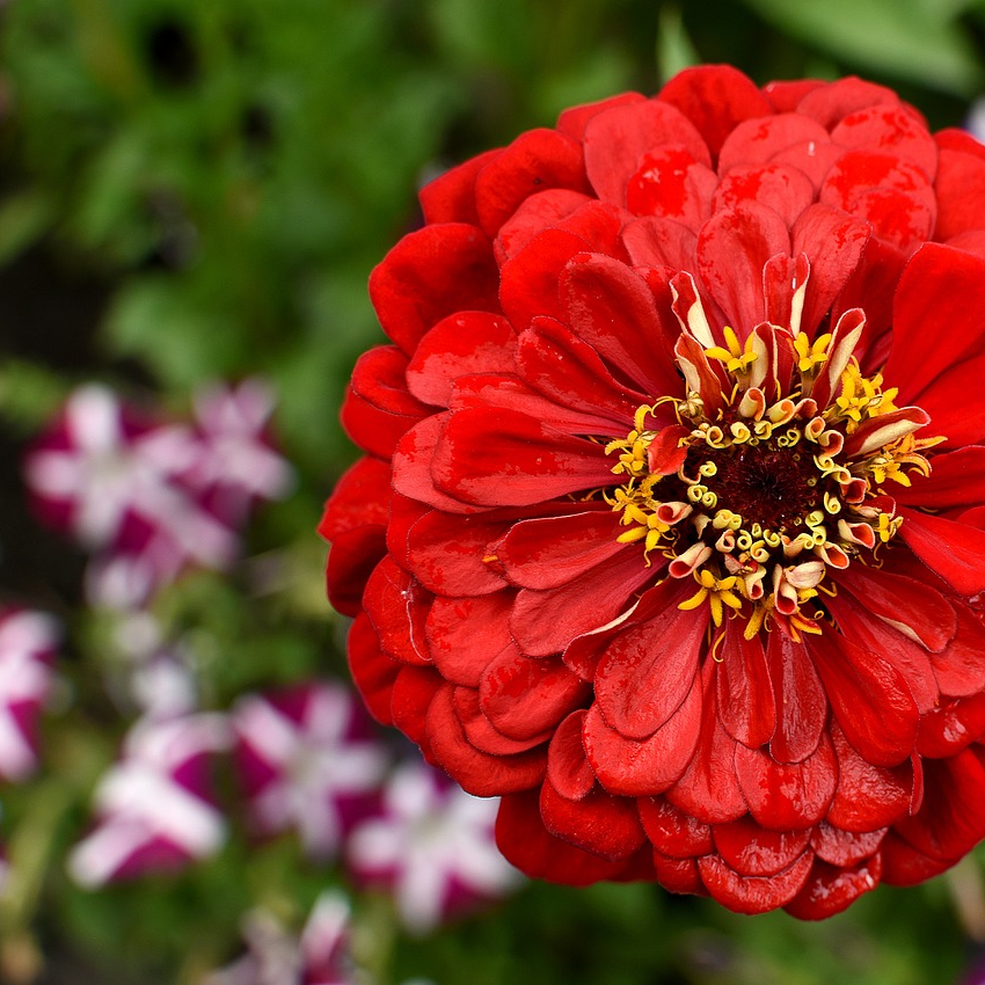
Q1. Based on this photo, what's the distance between the magenta flower at pixel <125, 490> and the red petal at pixel <513, 460>? Report lengths in millimeters. Just the number.
A1. 202

Q2. Is it the blurred pink blossom at pixel <307, 763> or the red petal at pixel <513, 460> that's closer to the camera?
A2. red petal

Q3. How far does the magenta flower at pixel <125, 490> lie from the point of view of this shot? Report lengths in millimeters. Just the number.
A3. 388

Q4. Work out how far the blurred pink blossom at pixel <307, 763> is from the zinnia bloom center at pixel <767, 471>. Report lengths in millimeters. Just the number.
A4. 170

Q5. Depth of the zinnia bloom center at pixel <767, 471> from the viewer? Report lengths in millimeters. Just the number.
A5. 227

Q6. how far away is the spot at <868, 230> from the camera in this shot
Report lengths in millimeters. Just the number.
A6. 212

Q7. Tell me: the spot at <728, 613> or the spot at <305, 743>, which is nearer the camera?
A7. spot at <728, 613>

